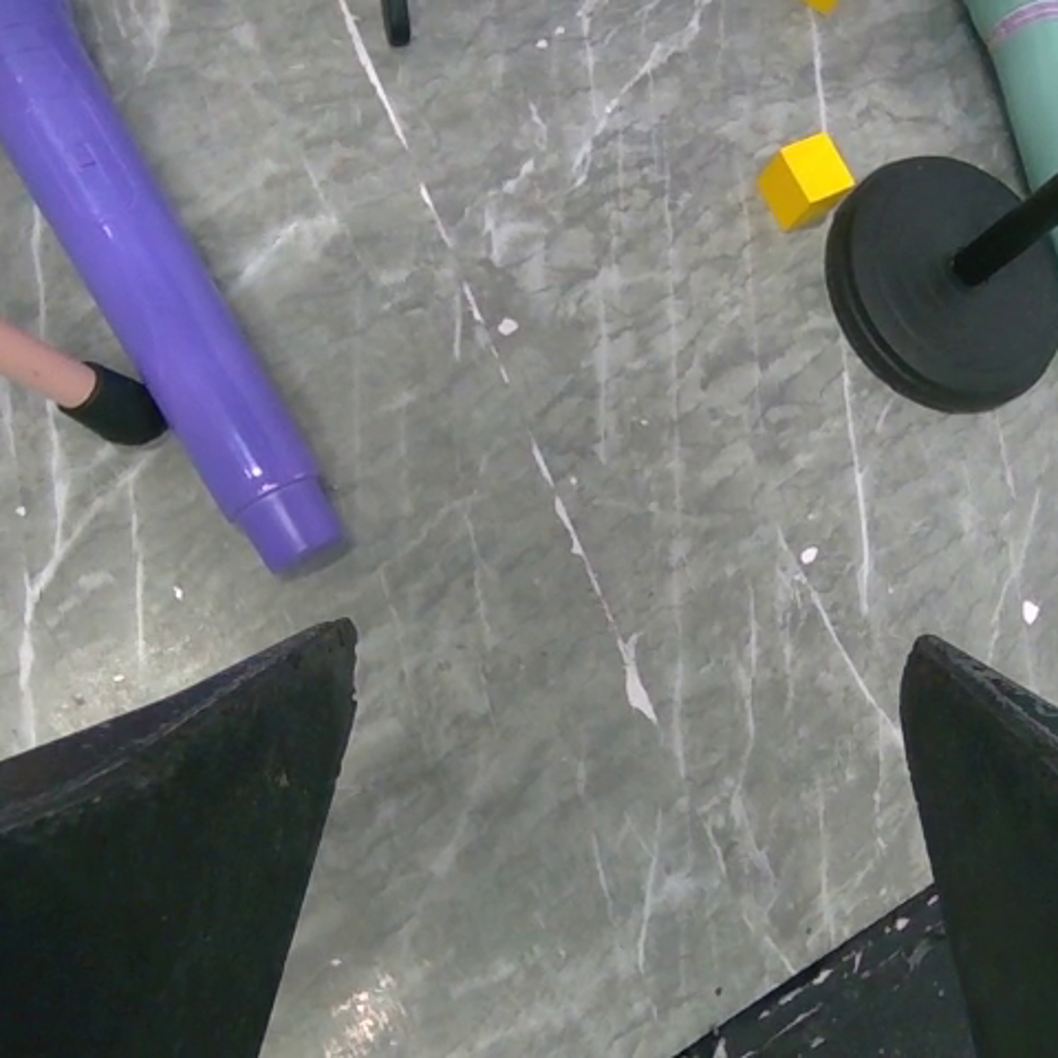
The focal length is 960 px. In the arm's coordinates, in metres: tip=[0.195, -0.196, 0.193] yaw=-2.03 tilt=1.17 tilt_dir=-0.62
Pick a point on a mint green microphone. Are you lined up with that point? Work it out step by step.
Mint green microphone: at (1043, 100)
Where the gripper would land if it went straight down: (445, 716)
Gap right in the picture ≈ 0.238 m
Gap up in the picture ≈ 0.278 m
Picture right, in the arm's axes = (cos(yaw), sin(yaw)) = (cos(-2.03), sin(-2.03)) = (-0.443, -0.896)
Picture up, in the arm's axes = (-sin(yaw), cos(yaw)) = (0.896, -0.443)
Move = gap right · picture right + gap up · picture up = 0.238 · (-0.443, -0.896) + 0.278 · (0.896, -0.443) = (0.144, -0.336) m
New position = tip + move = (0.195, -0.196) + (0.144, -0.336) = (0.339, -0.532) m
Length of the move = √(0.144² + (-0.336)²) = 0.366 m
Lined up (within 0.02 m)? 0.366 ≥ 0.02, so no
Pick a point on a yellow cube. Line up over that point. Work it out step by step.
Yellow cube: at (807, 177)
Where the gripper would land if it went straight down: (445, 716)
Gap right in the picture ≈ 0.120 m
Gap up in the picture ≈ 0.211 m
Picture right, in the arm's axes = (cos(yaw), sin(yaw)) = (cos(-2.03), sin(-2.03)) = (-0.443, -0.896)
Picture up, in the arm's axes = (-sin(yaw), cos(yaw)) = (0.896, -0.443)
Move = gap right · picture right + gap up · picture up = 0.120 · (-0.443, -0.896) + 0.211 · (0.896, -0.443) = (0.136, -0.201) m
New position = tip + move = (0.195, -0.196) + (0.136, -0.201) = (0.331, -0.397) m
Length of the move = √(0.136² + (-0.201)²) = 0.243 m
Lined up before moving (within 0.02 m)? 0.243 ≥ 0.02, so no
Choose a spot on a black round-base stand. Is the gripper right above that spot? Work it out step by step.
Black round-base stand: at (942, 309)
Where the gripper would land if it went straight down: (445, 716)
Gap right in the picture ≈ 0.186 m
Gap up in the picture ≈ 0.171 m
Picture right, in the arm's axes = (cos(yaw), sin(yaw)) = (cos(-2.03), sin(-2.03)) = (-0.443, -0.896)
Picture up, in the arm's axes = (-sin(yaw), cos(yaw)) = (0.896, -0.443)
Move = gap right · picture right + gap up · picture up = 0.186 · (-0.443, -0.896) + 0.171 · (0.896, -0.443) = (0.071, -0.242) m
New position = tip + move = (0.195, -0.196) + (0.071, -0.242) = (0.266, -0.438) m
Length of the move = √(0.071² + (-0.242)²) = 0.252 m
Lined up (within 0.02 m)? 0.252 ≥ 0.02, so no
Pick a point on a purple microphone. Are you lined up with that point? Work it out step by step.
Purple microphone: at (142, 287)
Where the gripper would land if it went straight down: (445, 716)
Gap right in the picture ≈ -0.101 m
Gap up in the picture ≈ 0.117 m
Picture right, in the arm's axes = (cos(yaw), sin(yaw)) = (cos(-2.03), sin(-2.03)) = (-0.443, -0.896)
Picture up, in the arm's axes = (-sin(yaw), cos(yaw)) = (0.896, -0.443)
Move = gap right · picture right + gap up · picture up = -0.101 · (-0.443, -0.896) + 0.117 · (0.896, -0.443) = (0.150, 0.039) m
New position = tip + move = (0.195, -0.196) + (0.150, 0.039) = (0.345, -0.157) m
Length of the move = √(0.150² + 0.039²) = 0.155 m
Lined up (within 0.02 m)? 0.155 ≥ 0.02, so no
